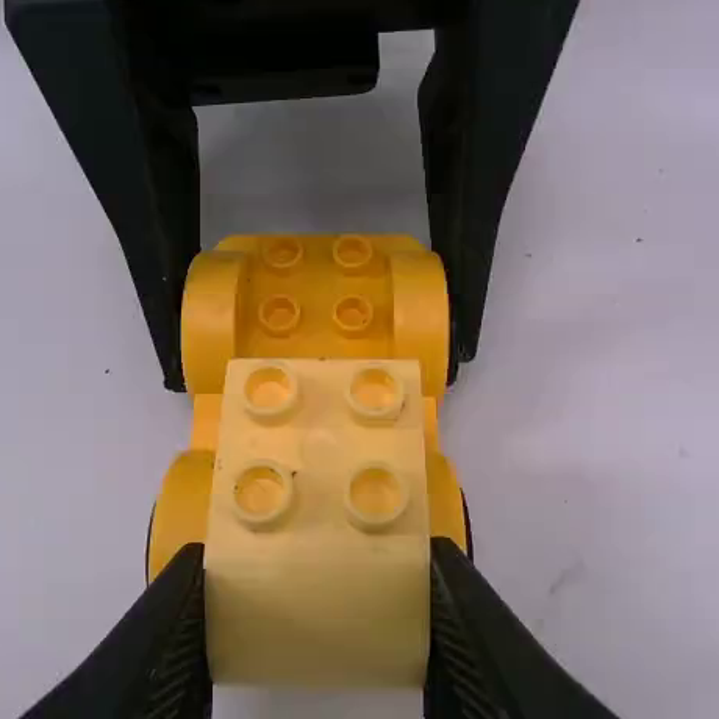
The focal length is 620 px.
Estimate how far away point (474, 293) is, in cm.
12.9
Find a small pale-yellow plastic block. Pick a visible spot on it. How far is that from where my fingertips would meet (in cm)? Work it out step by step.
Where the fingertips would meet: at (325, 575), depth ~ 9.5 cm
Small pale-yellow plastic block: at (316, 555), depth ~ 8.6 cm
Ahead = object depth - fingertip depth = 8.6 - 9.5 = -0.9 cm
Right of the fingertips ~ -0.1 cm
Down from the fingertips ~ -0.6 cm
Straight-line distance = sqrt(ahead**2 + right**2 + down**2) = sqrt((-0.9)**2 + (-0.1)**2 + (-0.6)**2) = 1.1 cm
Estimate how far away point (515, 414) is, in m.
0.15
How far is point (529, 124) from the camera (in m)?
0.11
